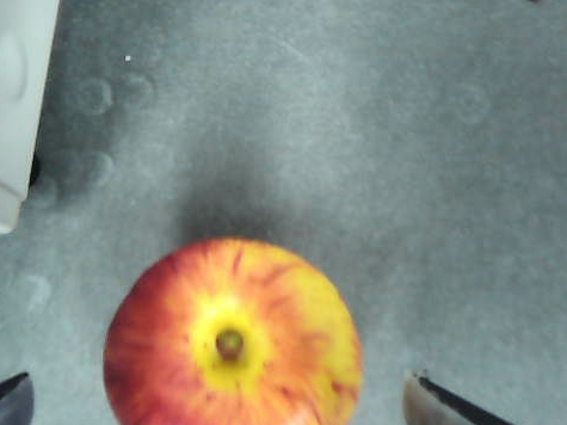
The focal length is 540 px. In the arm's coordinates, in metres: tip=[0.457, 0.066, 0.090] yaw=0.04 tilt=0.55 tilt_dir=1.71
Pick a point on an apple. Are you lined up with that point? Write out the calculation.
Apple: pixel (232, 361)
Going straight down, the gripper lands at: (226, 387)
Offset right in the picture: about 0.001 m
Offset up in the picture: about 0.007 m
Picture right, in the arm's axes = (cos(yaw), sin(yaw)) = (cos(0.04), sin(0.04)) = (0.999, 0.040)
Picture up, in the arm's axes = (-sin(yaw), cos(yaw)) = (-0.040, 0.999)
Move = offset right * picture right + offset up * picture up = 0.001 * (0.999, 0.040) + 0.007 * (-0.040, 0.999) = (0.001, 0.007) m
New position = tip + move = (0.457, 0.066) + (0.001, 0.007) = (0.458, 0.073) m
Length of the move = sqrt(0.001^2 + 0.007^2) = 0.007 m
Lined up (within 0.02 m)? 0.007 < 0.02, so yes
